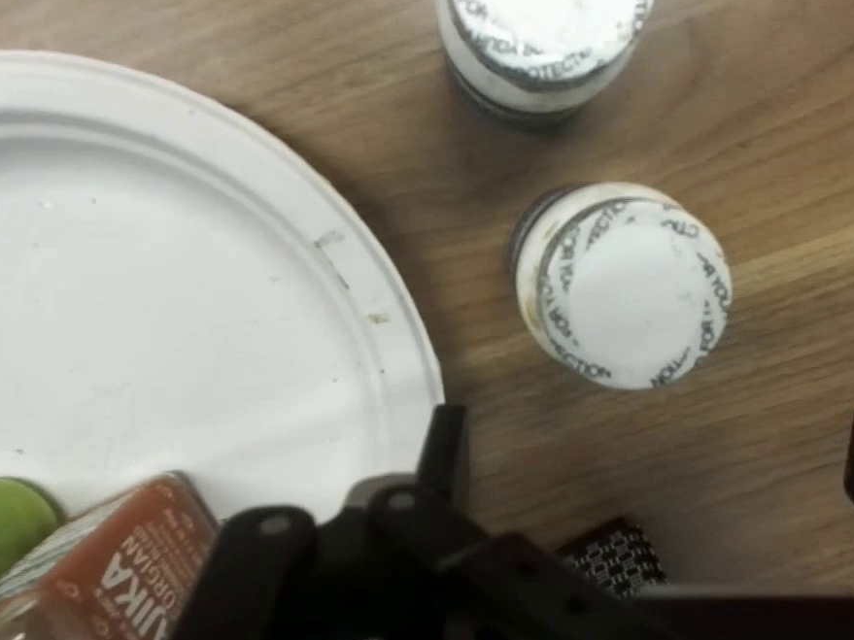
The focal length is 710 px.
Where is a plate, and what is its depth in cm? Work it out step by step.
Position in the image: (144, 299)
Edges: (170, 470), (174, 82)
Span in pixels = √((174 - 170)² + (470 - 82)²) = 388 px
Actual span ≈ 12.1 cm
Distance = focal length × actual span / span in pixels = 710 × 12.1 / 388 = 22.1 cm
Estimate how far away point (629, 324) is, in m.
0.15
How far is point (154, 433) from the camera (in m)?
0.23
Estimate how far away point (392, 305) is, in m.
0.21
